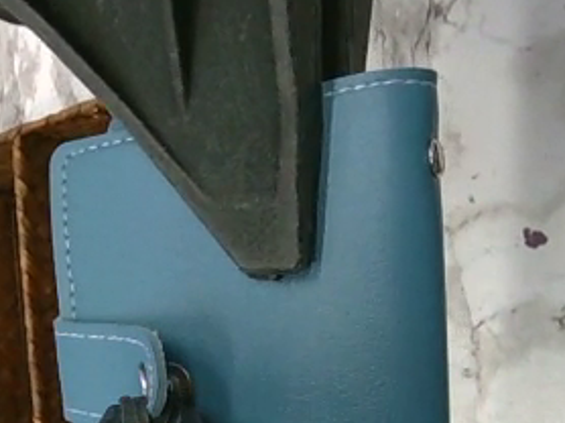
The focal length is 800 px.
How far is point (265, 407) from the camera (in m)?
0.145
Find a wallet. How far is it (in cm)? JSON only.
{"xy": [316, 367], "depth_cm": 14.1}
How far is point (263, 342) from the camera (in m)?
0.145
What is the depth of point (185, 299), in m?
0.152
